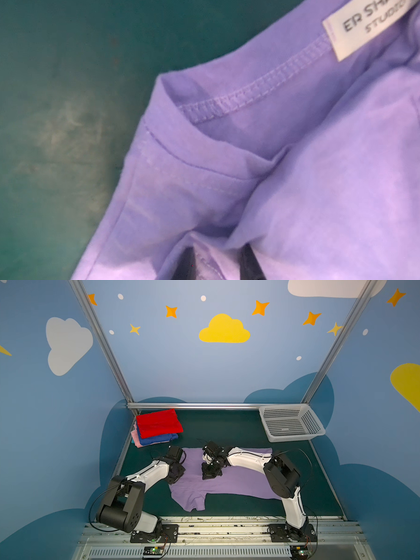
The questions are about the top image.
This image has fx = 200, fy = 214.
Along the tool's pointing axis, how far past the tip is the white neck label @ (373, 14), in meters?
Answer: 0.022 meters
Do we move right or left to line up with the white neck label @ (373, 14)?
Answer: Right
